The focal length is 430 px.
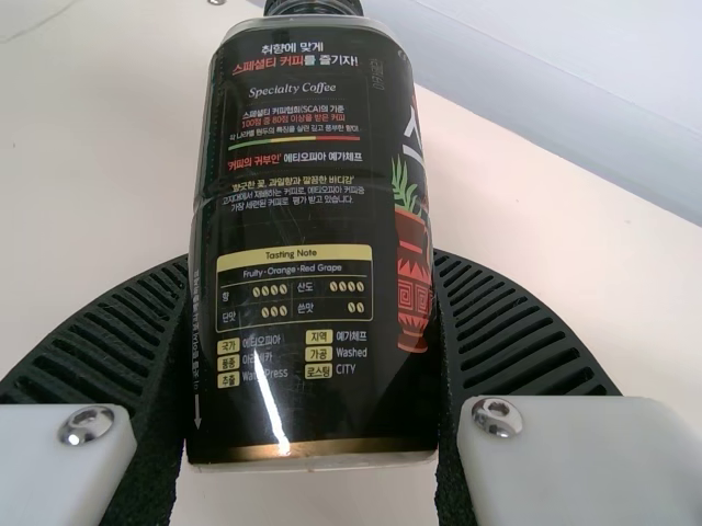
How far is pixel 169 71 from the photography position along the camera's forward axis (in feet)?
0.903

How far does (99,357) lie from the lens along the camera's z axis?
79 mm

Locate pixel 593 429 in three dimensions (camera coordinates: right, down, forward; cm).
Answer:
(3.4, 2.3, 6.0)

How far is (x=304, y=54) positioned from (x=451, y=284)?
64 mm

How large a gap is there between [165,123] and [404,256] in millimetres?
212

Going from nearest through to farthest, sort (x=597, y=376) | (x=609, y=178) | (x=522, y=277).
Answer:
(x=597, y=376)
(x=522, y=277)
(x=609, y=178)

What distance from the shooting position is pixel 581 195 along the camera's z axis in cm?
27.8

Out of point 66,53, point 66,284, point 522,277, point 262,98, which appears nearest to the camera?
point 262,98

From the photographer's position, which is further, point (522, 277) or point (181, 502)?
point (522, 277)

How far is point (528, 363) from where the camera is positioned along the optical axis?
7.8 cm

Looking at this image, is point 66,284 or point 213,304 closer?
point 213,304

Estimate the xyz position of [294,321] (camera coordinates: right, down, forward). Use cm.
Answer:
(-1.1, 1.1, 8.4)

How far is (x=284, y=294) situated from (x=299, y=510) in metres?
0.107

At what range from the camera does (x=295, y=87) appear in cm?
9.7

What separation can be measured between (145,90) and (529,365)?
0.894ft

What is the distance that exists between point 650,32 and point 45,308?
37.4 centimetres

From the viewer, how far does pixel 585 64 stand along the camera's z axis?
0.995 feet

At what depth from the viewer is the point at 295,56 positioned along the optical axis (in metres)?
0.099

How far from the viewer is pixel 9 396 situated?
0.071 m

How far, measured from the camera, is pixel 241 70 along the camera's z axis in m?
0.100

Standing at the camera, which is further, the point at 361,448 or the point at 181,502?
the point at 181,502

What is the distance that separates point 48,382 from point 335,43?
0.092m

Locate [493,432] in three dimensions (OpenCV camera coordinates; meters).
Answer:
(0.020, 0.024, 0.061)
